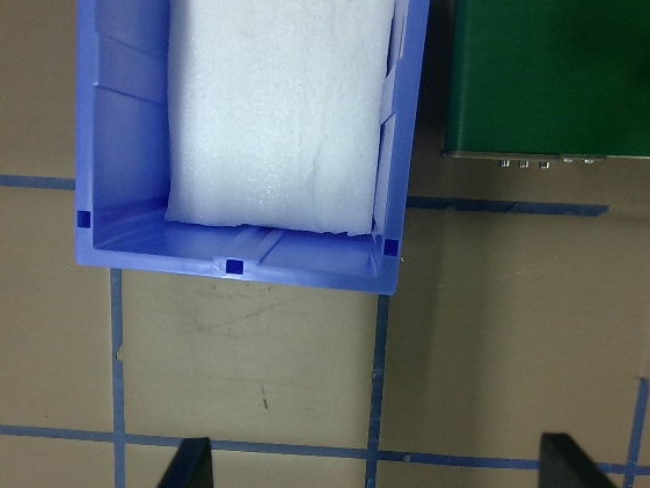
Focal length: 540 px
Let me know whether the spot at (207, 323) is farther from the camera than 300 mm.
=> yep
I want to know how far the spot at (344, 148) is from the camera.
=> 418 mm
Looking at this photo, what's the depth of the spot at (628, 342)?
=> 471 mm
